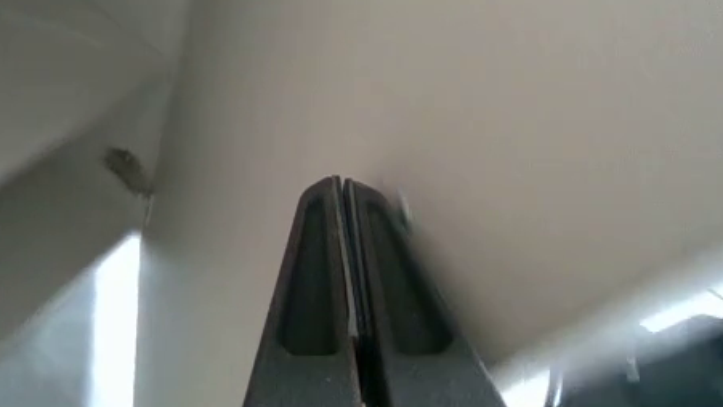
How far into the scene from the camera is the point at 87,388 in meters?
0.604

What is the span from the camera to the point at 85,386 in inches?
23.75

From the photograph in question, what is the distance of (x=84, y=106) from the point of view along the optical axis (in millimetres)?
362

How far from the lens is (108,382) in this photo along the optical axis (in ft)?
2.039

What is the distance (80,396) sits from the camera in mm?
594

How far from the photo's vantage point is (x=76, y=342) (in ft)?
2.028
